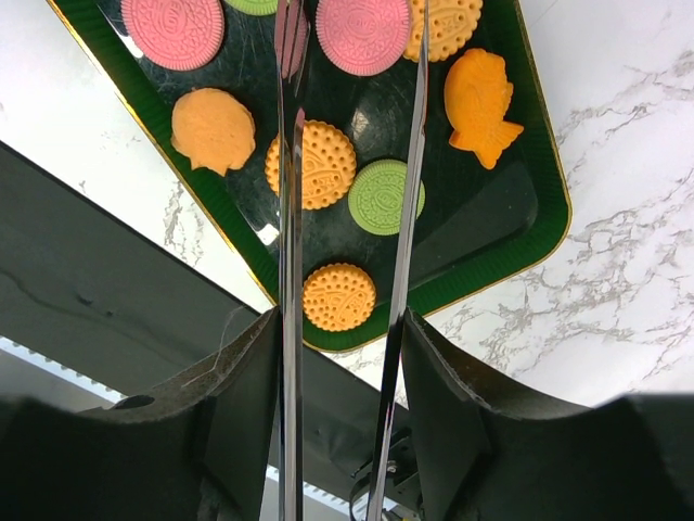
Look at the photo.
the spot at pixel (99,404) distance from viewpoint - 0.306 m
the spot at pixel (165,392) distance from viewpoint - 0.080 m
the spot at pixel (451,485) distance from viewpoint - 0.078 m
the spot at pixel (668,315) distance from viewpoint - 0.322 m
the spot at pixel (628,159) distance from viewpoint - 0.258 m
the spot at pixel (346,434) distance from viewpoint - 0.345 m
